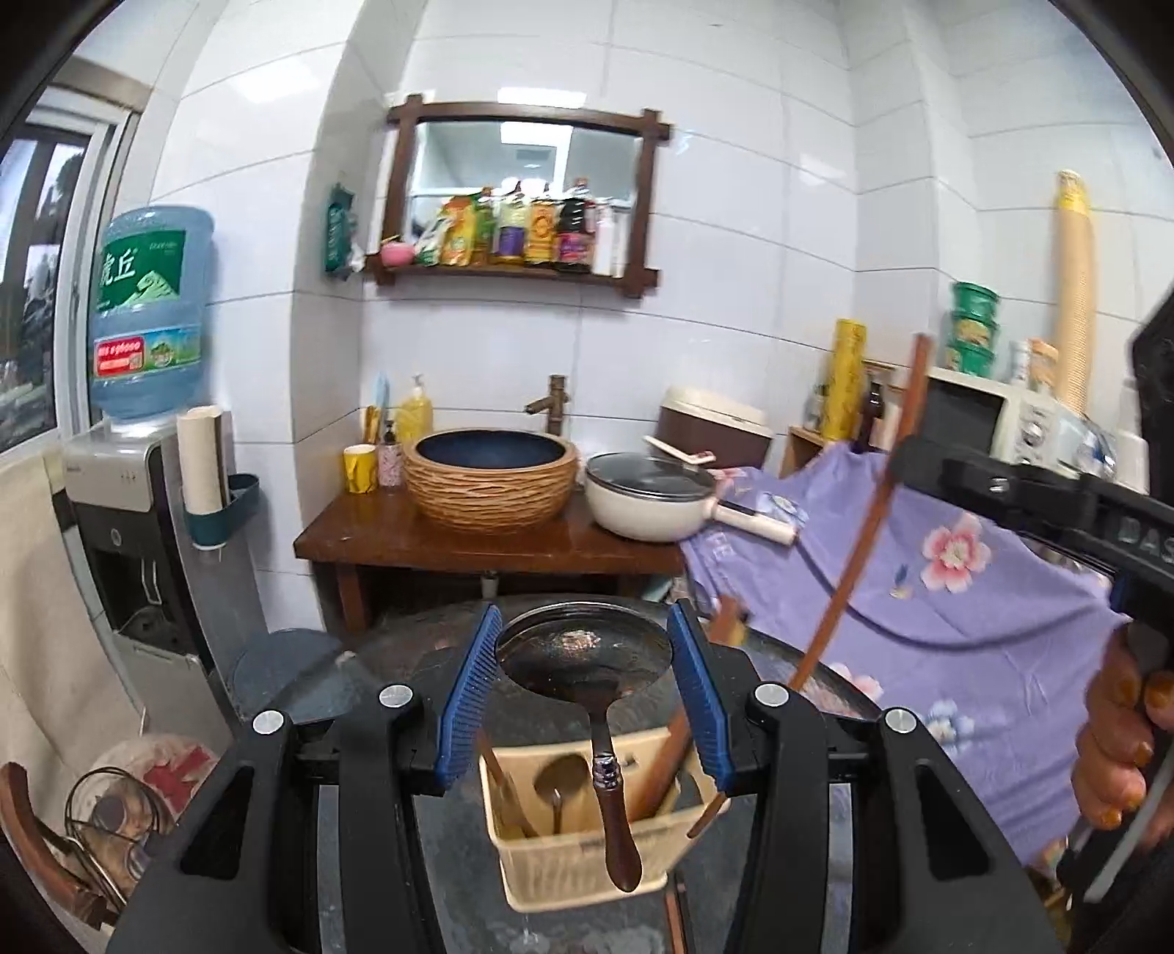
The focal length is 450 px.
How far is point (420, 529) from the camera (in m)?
0.88
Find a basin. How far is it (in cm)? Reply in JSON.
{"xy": [490, 477], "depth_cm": 80.1}
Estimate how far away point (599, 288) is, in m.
1.11
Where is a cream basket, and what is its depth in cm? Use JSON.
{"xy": [580, 859], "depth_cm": 20.4}
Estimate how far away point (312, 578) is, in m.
0.85
